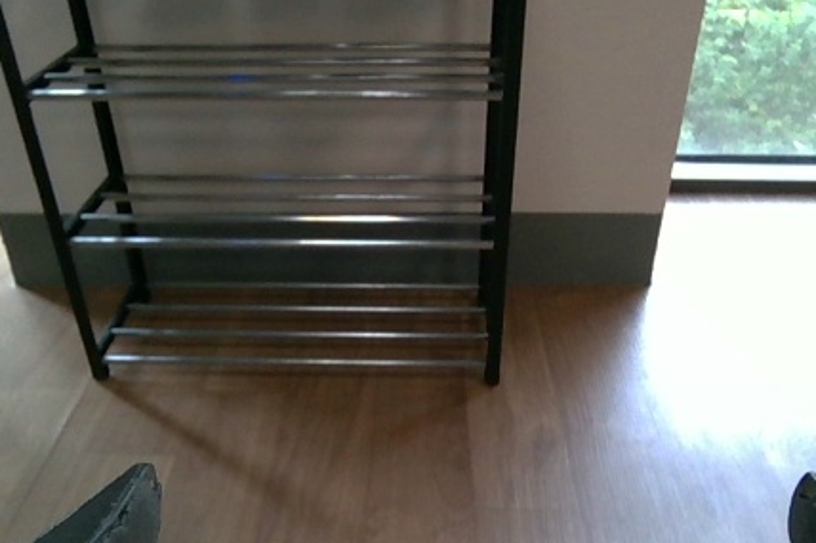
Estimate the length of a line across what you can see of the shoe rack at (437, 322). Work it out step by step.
Actual size ≈ 54.0 cm
Edge pixels: (16, 120), (517, 120)
Apparent size = 517 - 16 = 501 px
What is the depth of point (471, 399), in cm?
92.7
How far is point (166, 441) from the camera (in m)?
0.85
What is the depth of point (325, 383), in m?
0.95
